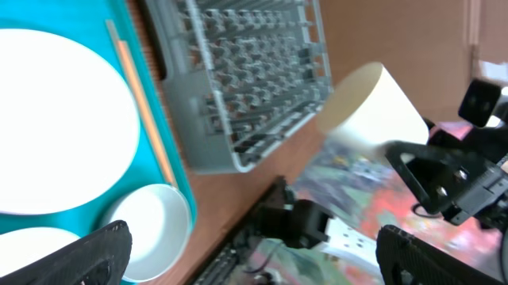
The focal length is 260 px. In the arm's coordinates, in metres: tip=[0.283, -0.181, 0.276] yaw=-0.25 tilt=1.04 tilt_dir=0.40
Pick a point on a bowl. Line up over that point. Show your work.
Bowl: at (154, 210)
Going straight down, the gripper lands at: (29, 188)
Error right in the picture ≈ 0.146 m
Error up in the picture ≈ -0.039 m
Picture right, in the arm's axes = (cos(yaw), sin(yaw)) = (cos(-0.25), sin(-0.25)) = (0.969, -0.247)
Picture up, in the arm's axes = (-sin(yaw), cos(yaw)) = (0.247, 0.969)
Move = error right · picture right + error up · picture up = 0.146 · (0.969, -0.247) + (-0.039) · (0.247, 0.969) = (0.132, -0.074) m
Goal = tip + move = (0.283, -0.181) + (0.132, -0.074) = (0.415, -0.255) m
Length of the move = √(0.132² + (-0.074)²) = 0.151 m
Lined up before the move (within 0.02 m)? 0.151 ≥ 0.02, so no
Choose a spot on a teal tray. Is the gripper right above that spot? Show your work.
Teal tray: at (73, 19)
Going straight down, the gripper lands at: (29, 188)
Error right in the picture ≈ 0.027 m
Error up in the picture ≈ 0.198 m
Picture right, in the arm's axes = (cos(yaw), sin(yaw)) = (cos(-0.25), sin(-0.25)) = (0.969, -0.247)
Picture up, in the arm's axes = (-sin(yaw), cos(yaw)) = (0.247, 0.969)
Move = error right · picture right + error up · picture up = 0.027 · (0.969, -0.247) + 0.198 · (0.247, 0.969) = (0.075, 0.185) m
Goal = tip + move = (0.283, -0.181) + (0.075, 0.185) = (0.358, 0.004) m
Length of the move = √(0.075² + 0.185²) = 0.200 m
Lined up (within 0.02 m)? 0.200 ≥ 0.02, so no
